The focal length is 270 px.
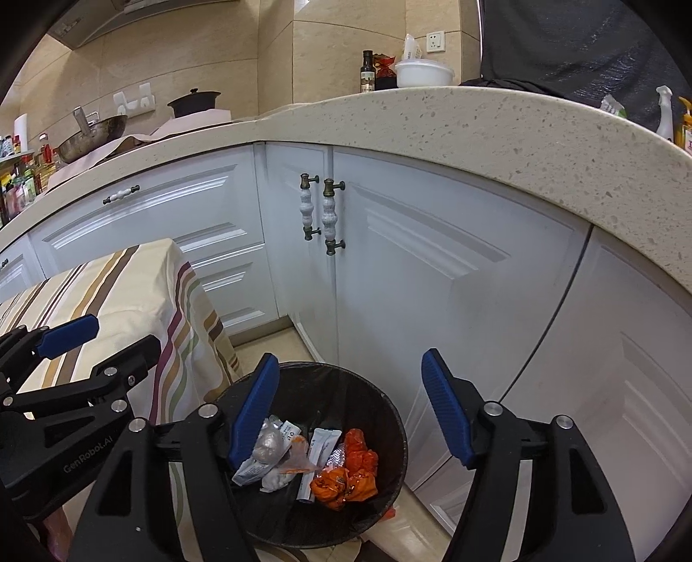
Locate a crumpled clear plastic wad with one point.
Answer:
(269,445)

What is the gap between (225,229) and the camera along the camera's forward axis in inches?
27.68

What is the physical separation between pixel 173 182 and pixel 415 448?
0.828 meters

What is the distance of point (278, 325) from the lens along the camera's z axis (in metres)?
1.003

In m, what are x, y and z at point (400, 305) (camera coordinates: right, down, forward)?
(0.063, 0.018, 0.326)

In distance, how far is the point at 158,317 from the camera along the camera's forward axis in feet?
0.766

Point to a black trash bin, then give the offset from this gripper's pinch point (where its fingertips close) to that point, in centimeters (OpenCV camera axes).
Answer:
[389,406], offset (5.1, 11.3, 19.1)

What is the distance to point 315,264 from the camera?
1.778 ft

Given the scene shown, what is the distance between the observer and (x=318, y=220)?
1.436 feet

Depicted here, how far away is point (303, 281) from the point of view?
2.148 feet

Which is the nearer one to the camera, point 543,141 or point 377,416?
point 543,141

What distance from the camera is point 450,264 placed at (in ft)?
0.768

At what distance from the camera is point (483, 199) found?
0.177 meters

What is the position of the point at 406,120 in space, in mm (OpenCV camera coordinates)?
(45, -135, 176)

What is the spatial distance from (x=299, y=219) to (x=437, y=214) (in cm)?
37.5

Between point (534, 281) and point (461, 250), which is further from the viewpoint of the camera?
point (461, 250)

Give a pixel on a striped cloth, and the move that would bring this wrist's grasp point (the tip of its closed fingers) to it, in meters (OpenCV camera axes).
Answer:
[121, 294], offset (-0.283, -0.032, 0.109)

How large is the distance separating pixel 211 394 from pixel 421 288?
12.46 inches

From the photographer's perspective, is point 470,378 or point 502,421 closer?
point 502,421

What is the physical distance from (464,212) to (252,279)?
2.504ft
